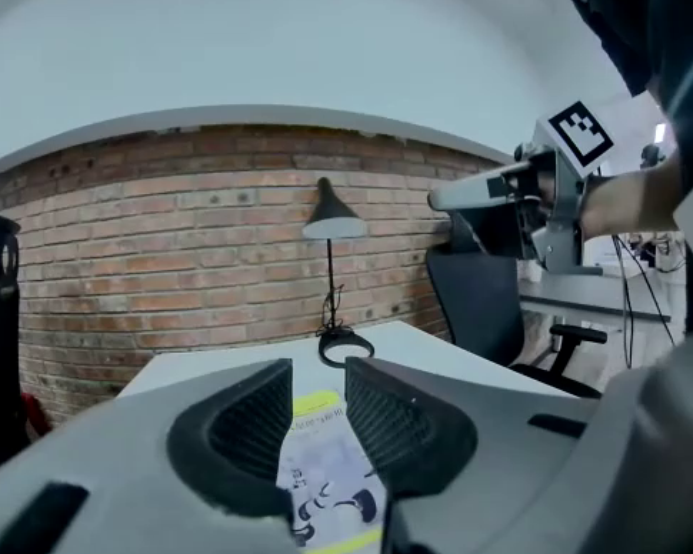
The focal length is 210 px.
[request] Figure out whether the surface at (336, 407) or the surface at (290, 297) is nearer the camera.
[reply] The surface at (336, 407).
[request] How far apart, point to point, are the surface at (320, 172) and the surface at (379, 249)? [cm]
[reply] Approximately 33.5 centimetres.
[request] How much distance separates the camera from the surface at (400, 356)? [cm]
[reply] Approximately 53.2 centimetres.
[request] Estimate, in the real 3D scene, the distance from the surface at (336, 407) to the surface at (400, 356). [cm]
[reply] Approximately 23.1 centimetres.
[request] depth of the surface at (379, 249)
[cm]
[reply] Approximately 76.2 centimetres.
[request] the surface at (320, 172) further than 30 centimetres from cam
(yes/no)
[reply] Yes.
[request] Estimate depth: the surface at (172, 222). [cm]
[reply] Approximately 49.4 centimetres.
[request] How far away from the viewer does the surface at (306, 357) sit? [cm]
[reply] Approximately 54.8 centimetres.
